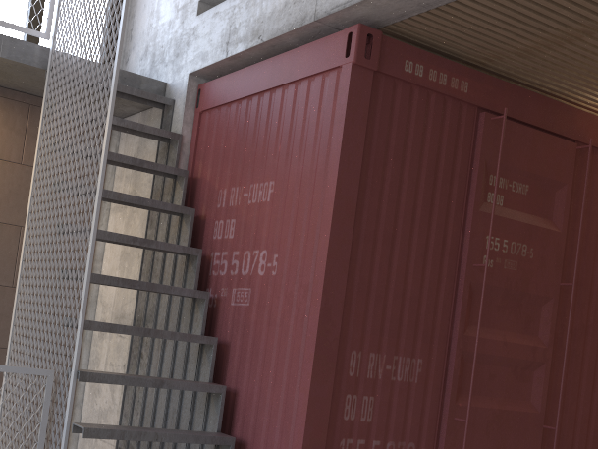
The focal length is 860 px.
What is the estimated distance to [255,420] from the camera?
5186 millimetres

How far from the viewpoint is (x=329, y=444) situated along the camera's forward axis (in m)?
4.86

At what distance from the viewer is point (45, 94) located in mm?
6100

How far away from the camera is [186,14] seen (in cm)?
677

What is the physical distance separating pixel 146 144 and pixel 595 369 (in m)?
3.80

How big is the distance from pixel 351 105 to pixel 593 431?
9.94 ft

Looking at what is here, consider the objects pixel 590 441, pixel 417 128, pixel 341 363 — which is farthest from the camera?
pixel 590 441

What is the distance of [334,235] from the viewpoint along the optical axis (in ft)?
16.1

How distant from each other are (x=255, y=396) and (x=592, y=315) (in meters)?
2.55

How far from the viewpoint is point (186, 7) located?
6.79 metres

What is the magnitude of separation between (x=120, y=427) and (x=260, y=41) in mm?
2633

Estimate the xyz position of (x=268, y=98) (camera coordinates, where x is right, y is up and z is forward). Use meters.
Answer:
(-0.20, 0.82, 5.74)

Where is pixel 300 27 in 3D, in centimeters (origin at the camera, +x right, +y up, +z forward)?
(0, 118, 535)

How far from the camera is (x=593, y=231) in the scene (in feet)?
20.4

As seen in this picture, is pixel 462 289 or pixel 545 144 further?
pixel 545 144

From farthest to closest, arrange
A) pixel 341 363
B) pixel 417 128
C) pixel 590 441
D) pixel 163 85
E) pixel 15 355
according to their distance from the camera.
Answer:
pixel 163 85
pixel 590 441
pixel 15 355
pixel 417 128
pixel 341 363

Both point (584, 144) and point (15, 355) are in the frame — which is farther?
point (584, 144)

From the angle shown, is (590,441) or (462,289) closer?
(462,289)

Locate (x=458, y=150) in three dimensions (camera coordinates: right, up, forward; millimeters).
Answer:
(979, 448, 5509)

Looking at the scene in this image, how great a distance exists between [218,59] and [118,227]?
180cm

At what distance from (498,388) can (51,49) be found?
3.86 meters

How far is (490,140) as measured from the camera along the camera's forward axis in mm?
5608

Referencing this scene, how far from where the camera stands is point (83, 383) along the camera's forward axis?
717 centimetres
